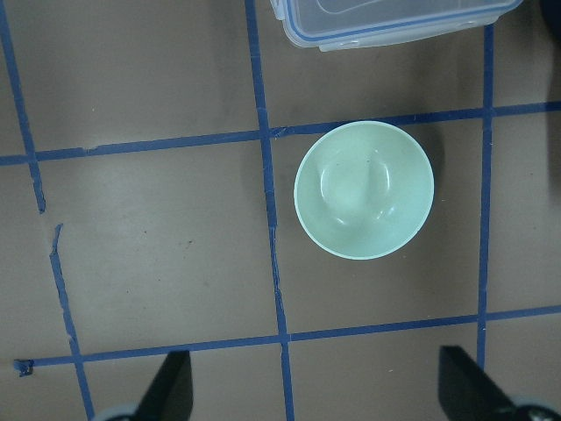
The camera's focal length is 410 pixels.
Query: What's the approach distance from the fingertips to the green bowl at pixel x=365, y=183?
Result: About 0.29 m
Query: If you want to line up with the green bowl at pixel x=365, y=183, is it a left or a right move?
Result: Right
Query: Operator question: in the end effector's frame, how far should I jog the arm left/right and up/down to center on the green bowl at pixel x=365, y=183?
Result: Right 0.08 m / up 0.05 m
